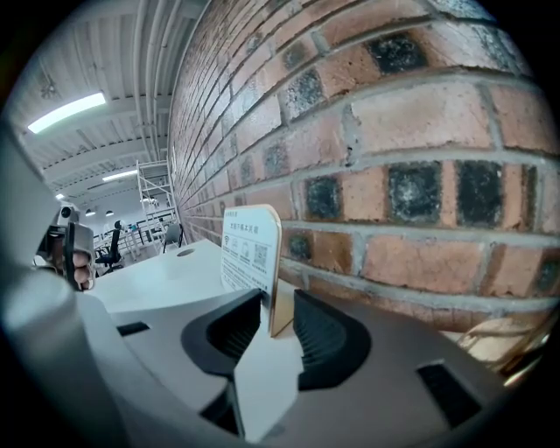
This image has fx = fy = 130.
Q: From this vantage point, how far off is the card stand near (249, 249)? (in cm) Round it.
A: 12 cm
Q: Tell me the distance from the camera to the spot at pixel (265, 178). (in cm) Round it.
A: 19 cm
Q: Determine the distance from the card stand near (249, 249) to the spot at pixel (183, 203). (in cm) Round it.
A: 142 cm
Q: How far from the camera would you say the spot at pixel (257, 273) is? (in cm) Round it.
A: 11 cm
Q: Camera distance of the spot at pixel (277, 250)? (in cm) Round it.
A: 10 cm
